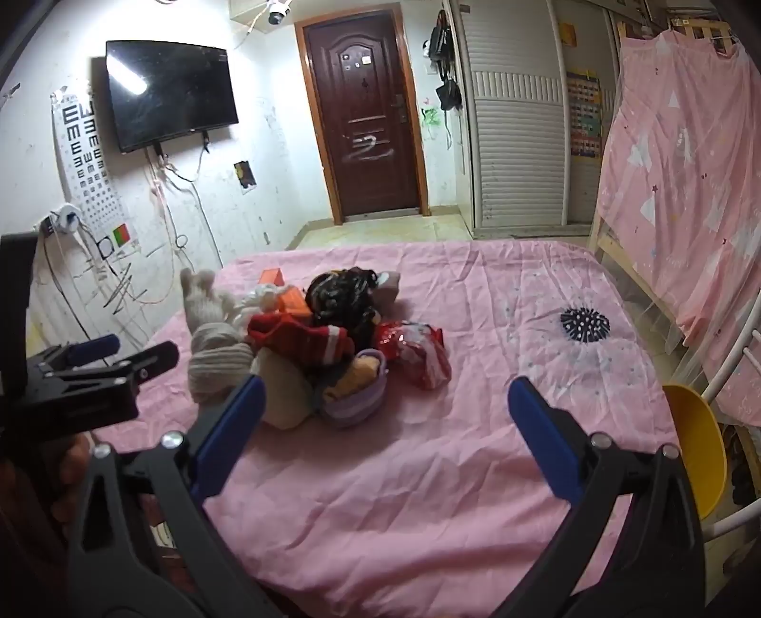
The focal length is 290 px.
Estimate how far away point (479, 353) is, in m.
0.233
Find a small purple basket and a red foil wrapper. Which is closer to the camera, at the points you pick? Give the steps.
Small purple basket: pixel (356, 399), depth ≈ 18.1 cm
Red foil wrapper: pixel (419, 352), depth ≈ 20.6 cm
Depths: 18.1 < 20.6
Closer: small purple basket
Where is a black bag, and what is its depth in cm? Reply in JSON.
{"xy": [340, 296], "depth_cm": 24.4}
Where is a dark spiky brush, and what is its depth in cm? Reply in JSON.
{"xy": [583, 324], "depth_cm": 23.2}
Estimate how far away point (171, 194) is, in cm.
102.0
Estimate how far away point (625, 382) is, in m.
0.170
